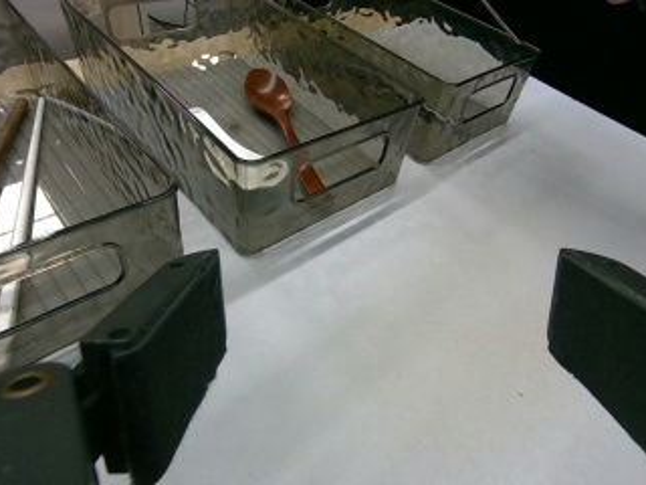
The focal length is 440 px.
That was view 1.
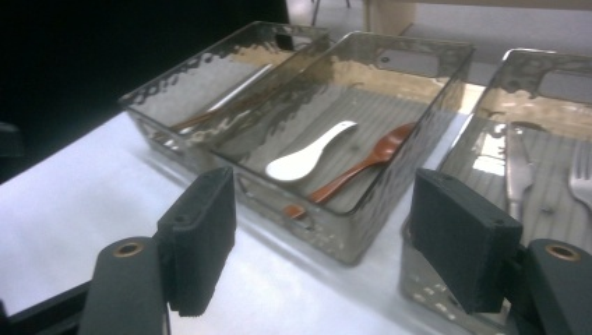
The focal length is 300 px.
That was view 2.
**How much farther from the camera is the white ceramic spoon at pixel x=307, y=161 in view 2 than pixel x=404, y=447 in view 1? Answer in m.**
0.112 m

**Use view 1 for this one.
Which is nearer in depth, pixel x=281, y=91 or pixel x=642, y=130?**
Pixel x=281, y=91

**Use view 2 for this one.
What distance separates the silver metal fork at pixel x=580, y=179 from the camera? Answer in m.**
Around 0.267 m

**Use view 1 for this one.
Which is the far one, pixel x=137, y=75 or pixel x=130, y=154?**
Pixel x=137, y=75

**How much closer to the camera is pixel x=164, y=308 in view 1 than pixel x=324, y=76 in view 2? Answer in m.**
0.308 m

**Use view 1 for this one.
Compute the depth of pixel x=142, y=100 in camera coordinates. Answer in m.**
Around 0.307 m

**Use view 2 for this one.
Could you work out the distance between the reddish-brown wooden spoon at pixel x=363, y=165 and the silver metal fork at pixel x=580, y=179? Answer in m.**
Around 0.188 m

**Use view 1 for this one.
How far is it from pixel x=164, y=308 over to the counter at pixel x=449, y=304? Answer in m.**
Around 0.236 m

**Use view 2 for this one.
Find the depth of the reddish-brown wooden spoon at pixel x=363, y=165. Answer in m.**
Around 0.311 m

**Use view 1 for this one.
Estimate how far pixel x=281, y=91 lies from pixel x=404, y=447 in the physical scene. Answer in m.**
Around 0.304 m

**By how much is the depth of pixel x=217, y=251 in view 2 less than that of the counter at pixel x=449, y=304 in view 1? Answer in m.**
0.202 m

